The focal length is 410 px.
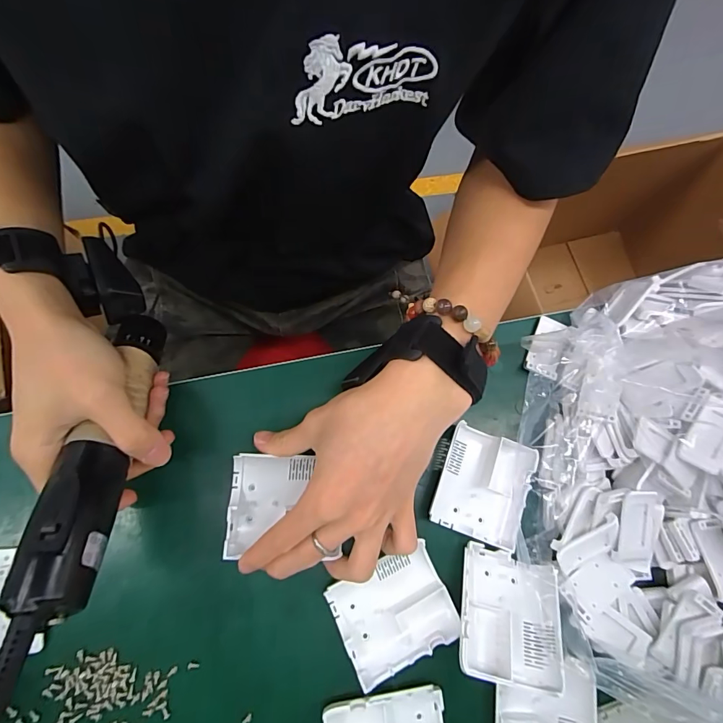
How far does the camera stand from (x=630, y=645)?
0.296 meters

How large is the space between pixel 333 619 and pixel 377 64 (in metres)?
0.338

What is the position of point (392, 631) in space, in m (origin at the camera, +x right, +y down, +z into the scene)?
(0.022, 0.191, 0.292)

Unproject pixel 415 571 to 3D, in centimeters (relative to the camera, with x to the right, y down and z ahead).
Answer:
(4.0, 15.5, 30.5)

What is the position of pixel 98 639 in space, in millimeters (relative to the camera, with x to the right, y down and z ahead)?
(-175, 184, 274)

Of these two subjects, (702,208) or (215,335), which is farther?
(702,208)

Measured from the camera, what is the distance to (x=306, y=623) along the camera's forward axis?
28.9 cm

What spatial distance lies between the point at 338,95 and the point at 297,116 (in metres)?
0.023

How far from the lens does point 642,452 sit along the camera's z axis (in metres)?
0.318

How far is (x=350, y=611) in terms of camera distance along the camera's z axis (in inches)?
11.59

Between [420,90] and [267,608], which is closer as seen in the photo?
[420,90]

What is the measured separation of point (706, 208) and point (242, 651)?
140.6 centimetres

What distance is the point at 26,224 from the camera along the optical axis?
27.5cm

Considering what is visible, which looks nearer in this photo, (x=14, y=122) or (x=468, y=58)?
(x=468, y=58)

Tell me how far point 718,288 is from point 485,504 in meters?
0.256

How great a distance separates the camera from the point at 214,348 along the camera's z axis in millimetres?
509

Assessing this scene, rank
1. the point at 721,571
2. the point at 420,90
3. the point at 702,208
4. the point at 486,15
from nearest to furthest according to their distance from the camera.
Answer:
1. the point at 486,15
2. the point at 420,90
3. the point at 721,571
4. the point at 702,208

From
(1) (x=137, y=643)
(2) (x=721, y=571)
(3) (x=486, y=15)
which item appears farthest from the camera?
(2) (x=721, y=571)

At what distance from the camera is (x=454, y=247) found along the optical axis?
290mm

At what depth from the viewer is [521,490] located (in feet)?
1.041

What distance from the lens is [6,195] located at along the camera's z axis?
27.1 centimetres

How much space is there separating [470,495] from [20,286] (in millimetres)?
338

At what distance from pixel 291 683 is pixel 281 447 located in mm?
160
